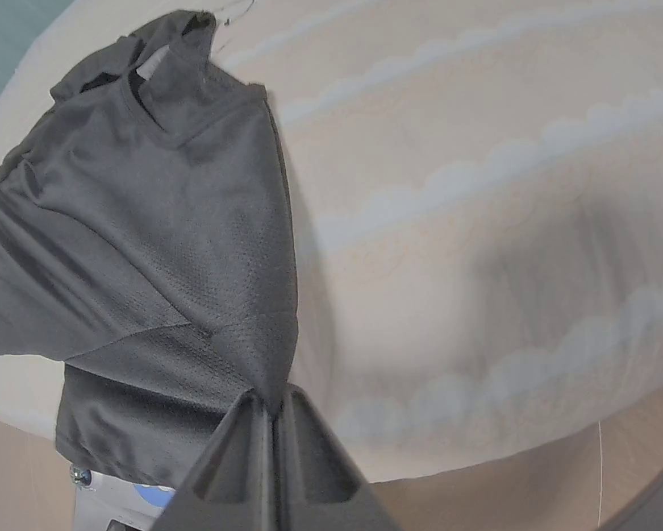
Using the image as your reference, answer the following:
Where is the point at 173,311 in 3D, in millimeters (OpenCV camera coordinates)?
(-73, 23, 125)

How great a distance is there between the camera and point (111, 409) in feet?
0.39

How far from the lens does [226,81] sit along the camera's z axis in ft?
0.51

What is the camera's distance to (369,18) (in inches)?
5.98

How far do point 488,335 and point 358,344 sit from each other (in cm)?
4.8

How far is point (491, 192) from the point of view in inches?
4.48

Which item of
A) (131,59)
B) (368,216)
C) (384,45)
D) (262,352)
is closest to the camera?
(262,352)

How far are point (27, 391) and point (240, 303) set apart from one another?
0.22 metres

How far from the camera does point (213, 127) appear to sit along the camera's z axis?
0.463ft

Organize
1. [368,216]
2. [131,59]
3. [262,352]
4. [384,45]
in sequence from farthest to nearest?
[131,59], [384,45], [368,216], [262,352]

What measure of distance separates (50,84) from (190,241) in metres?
0.53

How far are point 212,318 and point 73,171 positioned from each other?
0.17 meters

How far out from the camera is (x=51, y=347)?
0.445 feet

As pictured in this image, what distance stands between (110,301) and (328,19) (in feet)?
0.74

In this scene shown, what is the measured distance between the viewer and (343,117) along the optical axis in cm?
13.8

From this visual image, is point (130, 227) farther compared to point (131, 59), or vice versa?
point (131, 59)

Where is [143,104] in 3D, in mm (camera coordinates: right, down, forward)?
(-127, -112, 158)

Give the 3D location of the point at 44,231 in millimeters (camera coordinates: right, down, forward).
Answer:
(-212, -21, 153)

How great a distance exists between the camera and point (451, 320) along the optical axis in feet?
0.35

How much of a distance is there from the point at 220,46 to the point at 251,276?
0.19 m

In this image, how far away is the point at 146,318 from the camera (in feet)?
0.41

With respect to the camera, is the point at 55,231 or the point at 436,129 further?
the point at 55,231

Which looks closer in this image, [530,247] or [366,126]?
[530,247]
